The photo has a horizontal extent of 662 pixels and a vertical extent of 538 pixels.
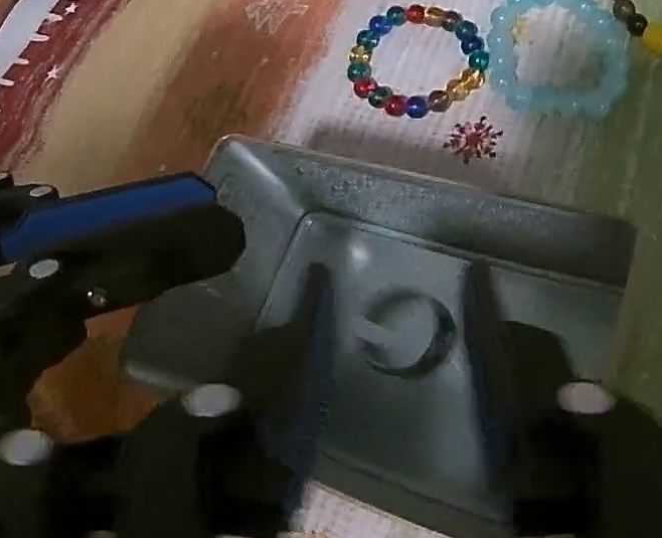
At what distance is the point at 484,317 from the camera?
0.10 metres

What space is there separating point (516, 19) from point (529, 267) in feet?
0.39

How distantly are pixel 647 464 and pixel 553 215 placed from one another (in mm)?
101

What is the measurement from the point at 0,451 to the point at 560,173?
21.1cm

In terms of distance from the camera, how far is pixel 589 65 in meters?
0.23

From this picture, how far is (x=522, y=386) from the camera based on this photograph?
84 millimetres

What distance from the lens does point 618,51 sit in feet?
0.74

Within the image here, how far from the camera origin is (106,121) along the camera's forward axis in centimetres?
34.4

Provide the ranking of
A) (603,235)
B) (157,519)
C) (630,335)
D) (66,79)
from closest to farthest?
1. (157,519)
2. (603,235)
3. (630,335)
4. (66,79)

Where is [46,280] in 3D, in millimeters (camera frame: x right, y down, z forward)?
(-58, 5, 118)

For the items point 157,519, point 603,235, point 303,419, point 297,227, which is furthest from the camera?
point 297,227

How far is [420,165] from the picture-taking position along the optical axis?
0.25 meters

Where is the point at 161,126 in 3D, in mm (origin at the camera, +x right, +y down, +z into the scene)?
(-93, -74, 321)

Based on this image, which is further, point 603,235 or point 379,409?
point 379,409

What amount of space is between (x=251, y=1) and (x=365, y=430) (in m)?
0.24

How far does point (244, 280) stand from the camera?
0.23 metres

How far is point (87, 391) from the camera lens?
0.29 m

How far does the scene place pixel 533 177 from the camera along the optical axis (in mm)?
230

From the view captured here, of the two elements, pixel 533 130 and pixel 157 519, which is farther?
pixel 533 130

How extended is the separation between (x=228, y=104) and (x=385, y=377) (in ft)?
0.52

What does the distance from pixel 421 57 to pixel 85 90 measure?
223 millimetres

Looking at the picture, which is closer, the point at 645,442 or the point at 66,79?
the point at 645,442

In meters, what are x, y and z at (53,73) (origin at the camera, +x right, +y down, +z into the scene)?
(-0.197, -0.125, 0.385)
